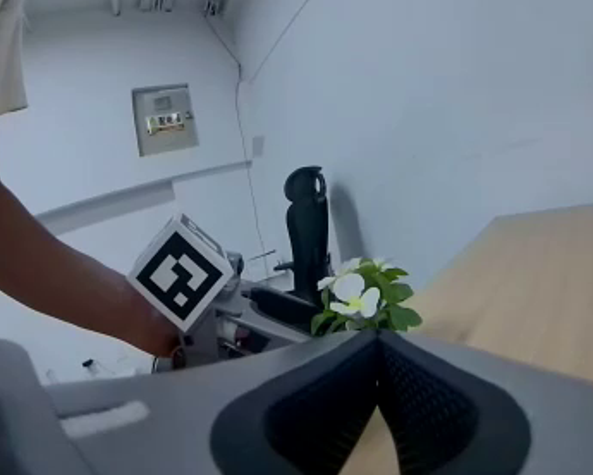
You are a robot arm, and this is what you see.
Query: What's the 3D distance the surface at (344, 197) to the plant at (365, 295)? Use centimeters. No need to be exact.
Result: 118 centimeters.
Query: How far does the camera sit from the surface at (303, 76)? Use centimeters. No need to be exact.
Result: 135 centimeters.
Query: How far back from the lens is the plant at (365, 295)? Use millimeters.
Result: 261 millimeters.
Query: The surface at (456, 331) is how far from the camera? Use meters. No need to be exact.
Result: 0.29 meters.
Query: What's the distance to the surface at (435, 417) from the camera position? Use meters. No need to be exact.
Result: 0.06 meters.
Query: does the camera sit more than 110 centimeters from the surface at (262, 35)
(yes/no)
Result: Yes.
